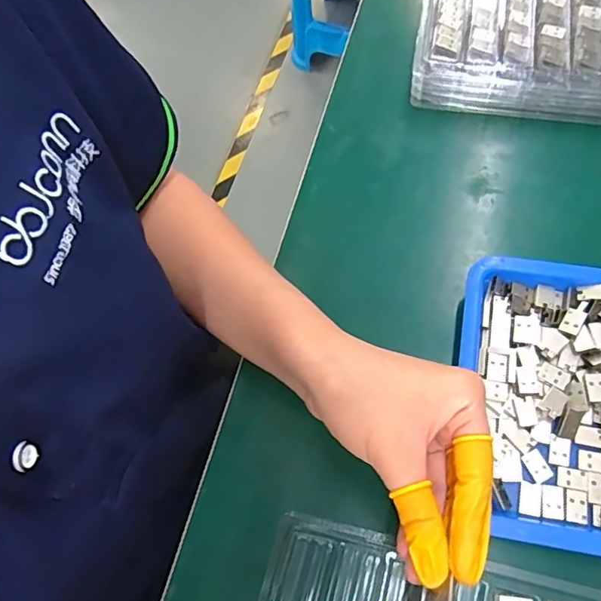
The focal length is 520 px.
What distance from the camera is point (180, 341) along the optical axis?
11.66 inches

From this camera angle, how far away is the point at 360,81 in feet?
1.499

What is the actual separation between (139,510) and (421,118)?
1.189 ft

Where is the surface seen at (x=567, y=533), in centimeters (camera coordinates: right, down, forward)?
(14.4, 12.5, 25.9)

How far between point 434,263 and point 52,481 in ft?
0.886

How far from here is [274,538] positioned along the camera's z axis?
0.305 metres

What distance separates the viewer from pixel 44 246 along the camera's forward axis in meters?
0.212

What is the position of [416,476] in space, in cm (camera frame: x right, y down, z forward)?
(5.3, 7.9, 22.4)

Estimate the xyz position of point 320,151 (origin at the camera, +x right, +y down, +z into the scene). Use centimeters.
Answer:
(1.9, -12.3, 42.9)

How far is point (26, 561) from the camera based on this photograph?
20.4 centimetres

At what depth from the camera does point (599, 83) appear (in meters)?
0.382

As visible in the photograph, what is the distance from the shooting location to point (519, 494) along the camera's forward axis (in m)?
0.286

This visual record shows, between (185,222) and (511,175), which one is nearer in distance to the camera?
(185,222)

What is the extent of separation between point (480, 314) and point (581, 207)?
0.429ft

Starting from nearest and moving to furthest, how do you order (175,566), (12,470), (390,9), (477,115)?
(12,470), (175,566), (477,115), (390,9)

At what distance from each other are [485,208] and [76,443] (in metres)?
0.313

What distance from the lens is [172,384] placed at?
28.8 centimetres

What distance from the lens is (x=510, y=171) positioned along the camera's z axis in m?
0.392

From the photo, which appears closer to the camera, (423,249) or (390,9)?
(423,249)

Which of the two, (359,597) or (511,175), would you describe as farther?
(511,175)

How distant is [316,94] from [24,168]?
4.700ft

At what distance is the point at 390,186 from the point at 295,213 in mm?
79

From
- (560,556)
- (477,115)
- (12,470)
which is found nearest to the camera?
(12,470)
